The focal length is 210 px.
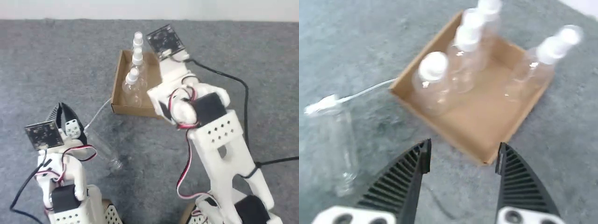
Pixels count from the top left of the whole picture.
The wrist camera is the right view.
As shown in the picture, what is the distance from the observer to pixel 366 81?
319mm

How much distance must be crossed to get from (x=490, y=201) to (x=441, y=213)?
66 millimetres

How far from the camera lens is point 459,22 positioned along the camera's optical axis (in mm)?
309

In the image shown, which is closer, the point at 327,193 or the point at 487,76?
the point at 327,193

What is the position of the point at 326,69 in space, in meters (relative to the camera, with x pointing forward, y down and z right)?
(0.321, -0.065, -0.193)

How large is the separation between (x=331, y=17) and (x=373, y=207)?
0.374m

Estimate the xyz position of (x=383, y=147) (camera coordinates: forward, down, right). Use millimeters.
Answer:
(292, 49, -97)

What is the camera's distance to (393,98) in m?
0.313

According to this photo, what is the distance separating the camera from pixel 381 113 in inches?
12.03

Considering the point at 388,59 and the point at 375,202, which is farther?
the point at 388,59

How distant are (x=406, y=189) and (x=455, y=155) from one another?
0.674 ft

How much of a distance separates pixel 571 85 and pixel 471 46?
7.99 inches

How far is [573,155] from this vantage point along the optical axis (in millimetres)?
301

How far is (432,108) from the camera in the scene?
31.0 centimetres

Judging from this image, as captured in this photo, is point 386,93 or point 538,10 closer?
point 386,93

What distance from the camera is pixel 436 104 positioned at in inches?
12.23

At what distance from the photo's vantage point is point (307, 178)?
10.83 inches
